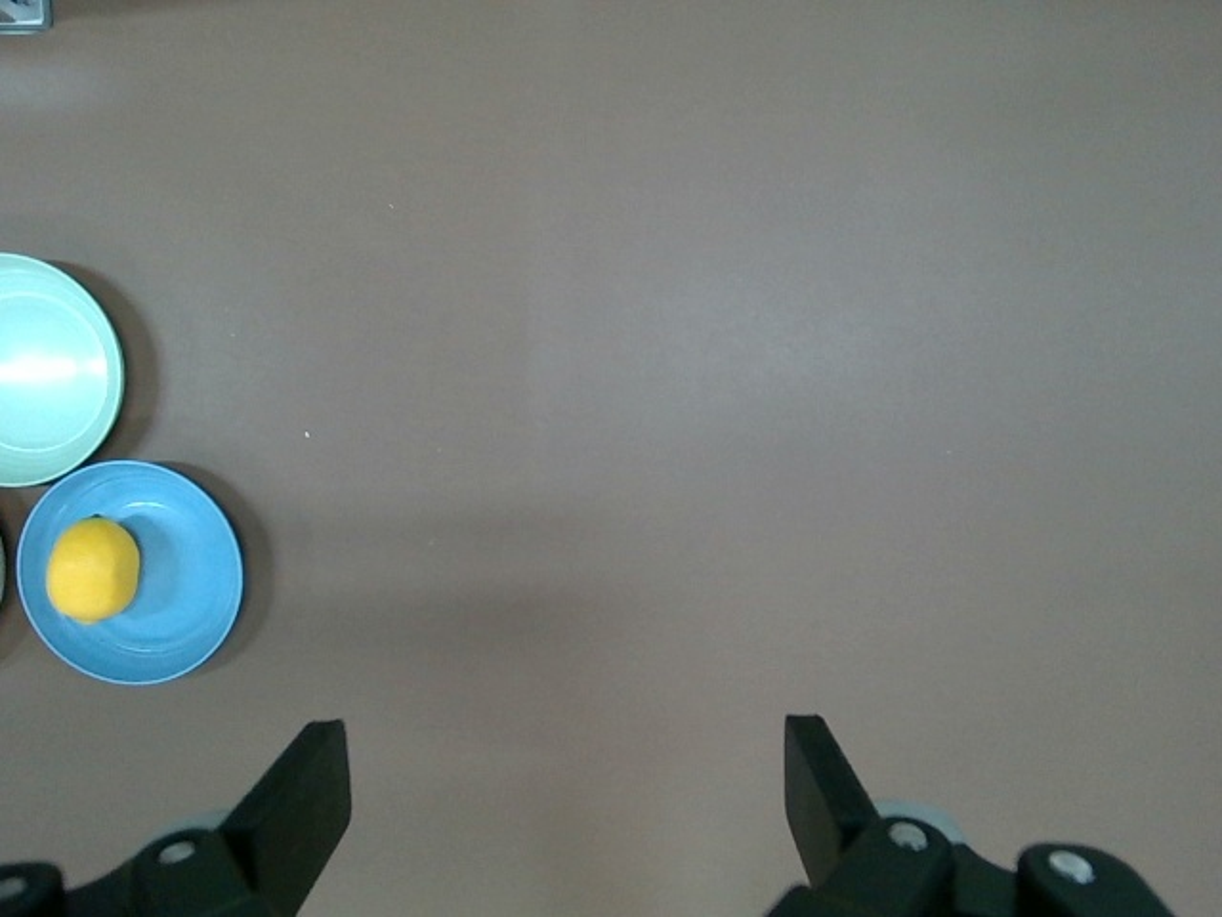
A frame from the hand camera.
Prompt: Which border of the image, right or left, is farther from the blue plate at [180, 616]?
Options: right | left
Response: right

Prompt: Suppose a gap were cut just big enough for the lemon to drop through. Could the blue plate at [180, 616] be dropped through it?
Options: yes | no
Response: no

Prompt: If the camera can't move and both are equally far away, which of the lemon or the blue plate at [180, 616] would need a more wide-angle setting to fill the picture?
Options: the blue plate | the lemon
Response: the blue plate

